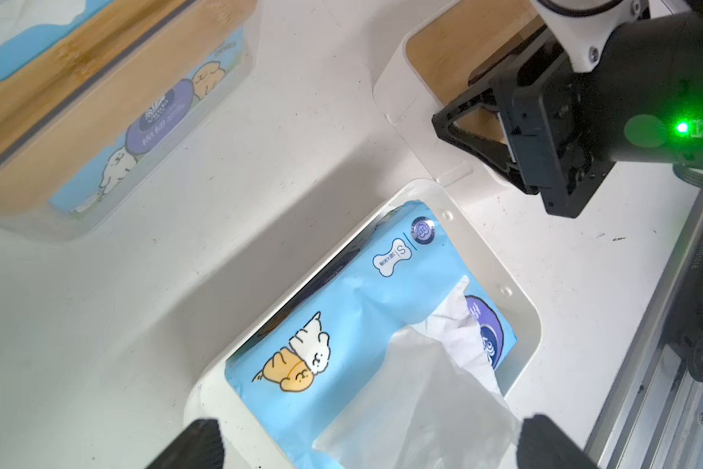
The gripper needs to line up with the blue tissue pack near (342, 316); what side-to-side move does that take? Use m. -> left: 0.015
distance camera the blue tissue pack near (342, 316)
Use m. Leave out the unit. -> 0.192
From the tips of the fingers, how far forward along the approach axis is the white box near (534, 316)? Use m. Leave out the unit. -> 0.128
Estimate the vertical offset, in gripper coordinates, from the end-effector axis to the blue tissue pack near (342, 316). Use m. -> down: 0.040
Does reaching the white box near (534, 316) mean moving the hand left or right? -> right
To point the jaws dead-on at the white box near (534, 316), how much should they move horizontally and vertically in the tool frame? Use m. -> right: 0.102 and down: 0.075
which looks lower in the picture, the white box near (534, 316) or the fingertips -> the fingertips
